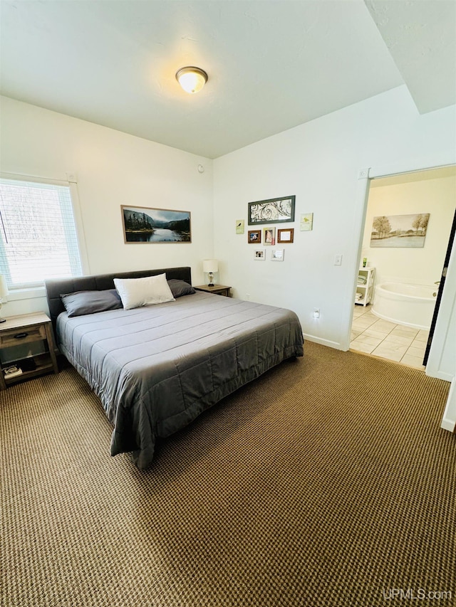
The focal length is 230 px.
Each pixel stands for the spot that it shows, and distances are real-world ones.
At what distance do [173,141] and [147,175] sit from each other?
0.60 m

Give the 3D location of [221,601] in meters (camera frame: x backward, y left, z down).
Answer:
(-0.90, 0.02, 1.16)

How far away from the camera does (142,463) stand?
4.51ft

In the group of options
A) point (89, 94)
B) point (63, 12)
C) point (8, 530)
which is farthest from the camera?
point (89, 94)

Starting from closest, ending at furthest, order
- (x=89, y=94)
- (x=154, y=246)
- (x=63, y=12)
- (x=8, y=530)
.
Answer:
(x=8, y=530) < (x=63, y=12) < (x=89, y=94) < (x=154, y=246)

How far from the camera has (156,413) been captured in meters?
1.41

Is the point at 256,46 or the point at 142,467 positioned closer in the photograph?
the point at 142,467

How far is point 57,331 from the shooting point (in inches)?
103

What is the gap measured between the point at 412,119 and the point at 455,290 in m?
1.60

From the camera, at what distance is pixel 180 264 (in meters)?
3.91

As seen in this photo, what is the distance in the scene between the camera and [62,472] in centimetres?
143

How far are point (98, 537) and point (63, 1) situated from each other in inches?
113

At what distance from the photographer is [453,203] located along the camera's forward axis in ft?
13.1

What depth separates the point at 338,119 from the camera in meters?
2.55

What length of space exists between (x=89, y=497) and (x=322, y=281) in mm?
2922

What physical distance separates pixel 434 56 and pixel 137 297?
306 cm

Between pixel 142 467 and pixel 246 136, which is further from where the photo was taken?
pixel 246 136

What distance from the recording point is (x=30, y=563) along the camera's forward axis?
1013mm

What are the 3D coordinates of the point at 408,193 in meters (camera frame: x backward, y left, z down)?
(-4.45, -3.44, -2.10)

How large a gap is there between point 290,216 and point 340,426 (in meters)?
2.50

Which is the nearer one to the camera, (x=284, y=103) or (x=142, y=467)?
(x=142, y=467)

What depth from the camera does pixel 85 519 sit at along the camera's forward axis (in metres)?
1.18

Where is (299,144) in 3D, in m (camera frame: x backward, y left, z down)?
(-2.89, -0.89, -1.98)
